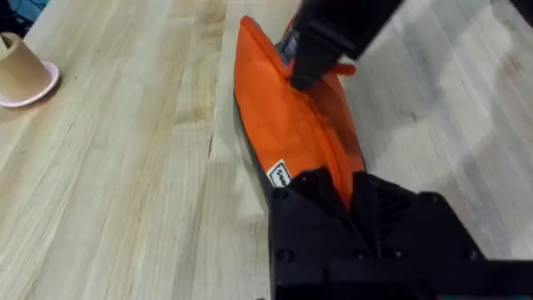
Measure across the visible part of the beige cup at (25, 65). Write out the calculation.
True size: about 6.5 cm
Endpoints: (25, 44), (25, 100)
Apparent size = 100 - 44 = 56 px
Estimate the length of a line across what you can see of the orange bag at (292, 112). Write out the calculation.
True size: about 8.2 cm
Endpoints: (241, 118), (348, 107)
Apparent size = sqrt((348 - 241)^2 + (118 - 107)^2) = 108 px
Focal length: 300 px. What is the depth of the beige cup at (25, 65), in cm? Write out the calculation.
Depth = focal length * true size / apparent size = 300 * 6.5 / 56 = 34.8 cm
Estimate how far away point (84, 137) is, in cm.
34.0
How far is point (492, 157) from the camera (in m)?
0.28
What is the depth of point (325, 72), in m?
0.19
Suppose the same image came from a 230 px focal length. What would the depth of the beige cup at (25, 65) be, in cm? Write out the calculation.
Depth = focal length * true size / apparent size = 230 * 6.5 / 56 = 26.7 cm
